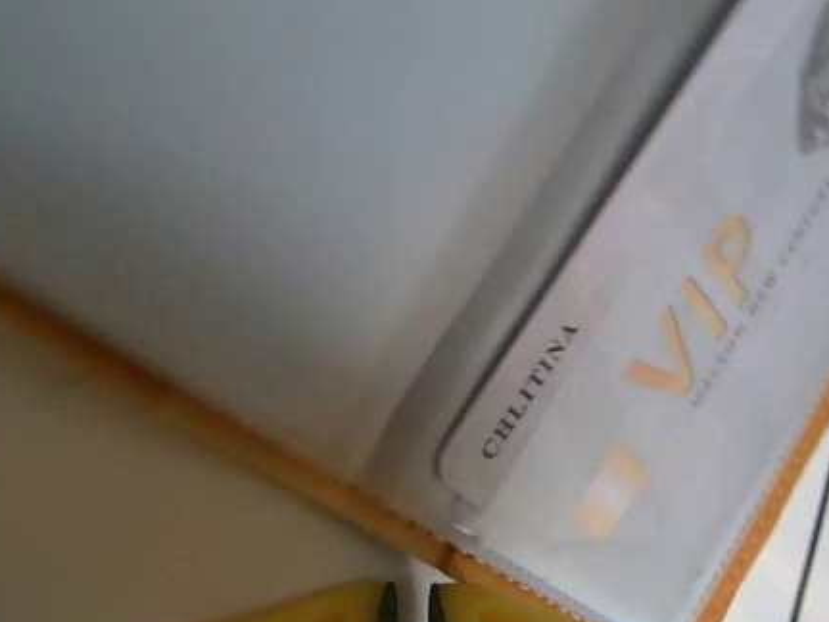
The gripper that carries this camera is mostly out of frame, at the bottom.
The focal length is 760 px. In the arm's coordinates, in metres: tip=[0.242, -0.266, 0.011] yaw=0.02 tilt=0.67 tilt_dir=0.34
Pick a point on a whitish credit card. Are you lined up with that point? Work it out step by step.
Whitish credit card: at (693, 338)
Where the gripper would land, going straight down: (400, 607)
Gap right in the picture ≈ 0.044 m
Gap up in the picture ≈ 0.029 m
Picture right, in the arm's axes = (cos(yaw), sin(yaw)) = (cos(0.02), sin(0.02)) = (1.000, 0.020)
Picture up, in the arm's axes = (-sin(yaw), cos(yaw)) = (-0.020, 1.000)
Move = gap right × picture right + gap up × picture up = 0.044 × (1.000, 0.020) + 0.029 × (-0.020, 1.000) = (0.043, 0.030) m
Goal = tip + move = (0.242, -0.266) + (0.043, 0.030) = (0.285, -0.236) m
Distance to move = √(0.043² + 0.030²) = 0.052 m
Lined up (within 0.02 m)? 0.052 ≥ 0.02, so no
